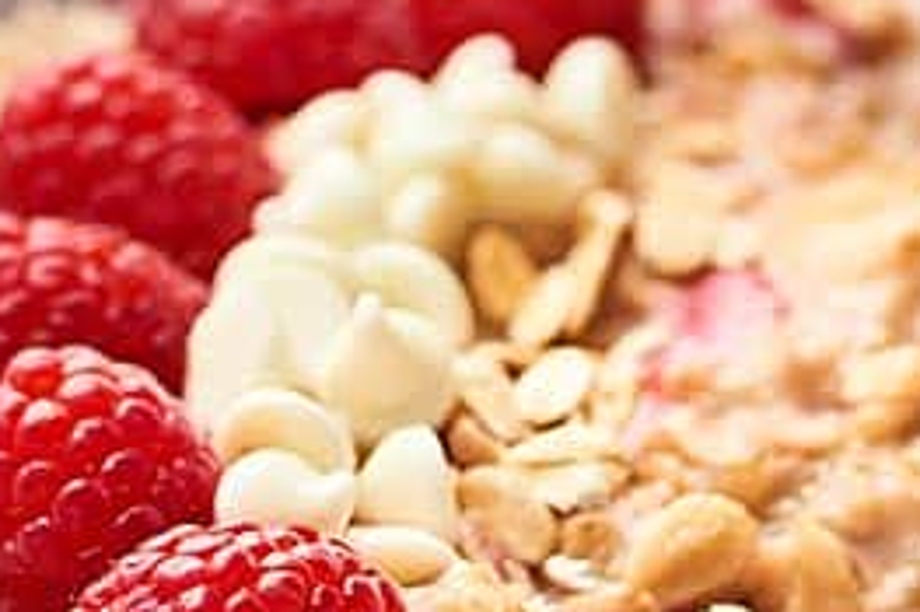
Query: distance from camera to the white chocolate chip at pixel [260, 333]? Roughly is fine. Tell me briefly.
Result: Measured from the camera, the white chocolate chip at pixel [260, 333] is 16 in away.
